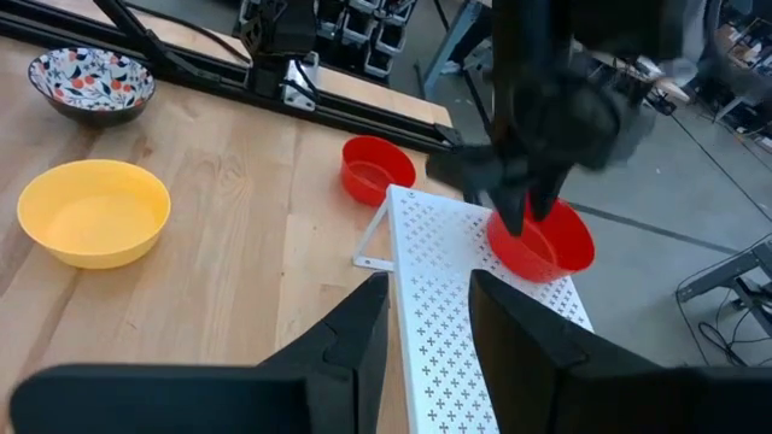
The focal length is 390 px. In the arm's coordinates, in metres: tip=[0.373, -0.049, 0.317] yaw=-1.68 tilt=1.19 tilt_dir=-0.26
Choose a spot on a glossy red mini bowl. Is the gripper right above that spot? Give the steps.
Glossy red mini bowl: at (543, 264)
Spot straight below the gripper: below the image
Gap right in the image ≈ 0.206 m
Gap up in the image ≈ 0.178 m
Image right, in the arm's axes = (cos(yaw), sin(yaw)) = (cos(-1.68), sin(-1.68)) = (-0.109, -0.994)
Image up, in the arm's axes = (-sin(yaw), cos(yaw)) = (0.994, -0.109)
Move = gap right × image right + gap up × image up = 0.206 × (-0.109, -0.994) + 0.178 × (0.994, -0.109) = (0.154, -0.224) m
Goal = tip + move = (0.373, -0.049) + (0.154, -0.224) = (0.527, -0.273) m
Length of the move = √(0.154² + (-0.224)²) = 0.272 m
Lined up (within 0.02 m)? 0.272 ≥ 0.02, so no
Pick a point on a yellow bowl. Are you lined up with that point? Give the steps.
Yellow bowl: at (94, 205)
Spot straight below the gripper: below the image
Gap right in the image ≈ -0.231 m
Gap up in the image ≈ 0.237 m
Image right, in the arm's axes = (cos(yaw), sin(yaw)) = (cos(-1.68), sin(-1.68)) = (-0.109, -0.994)
Image up, in the arm's axes = (-sin(yaw), cos(yaw)) = (0.994, -0.109)
Move = gap right × image right + gap up × image up = -0.231 × (-0.109, -0.994) + 0.237 × (0.994, -0.109) = (0.261, 0.204) m
Goal = tip + move = (0.373, -0.049) + (0.261, 0.204) = (0.634, 0.155) m
Length of the move = √(0.261² + 0.204²) = 0.331 m
Lined up (within 0.02 m)? 0.331 ≥ 0.02, so no
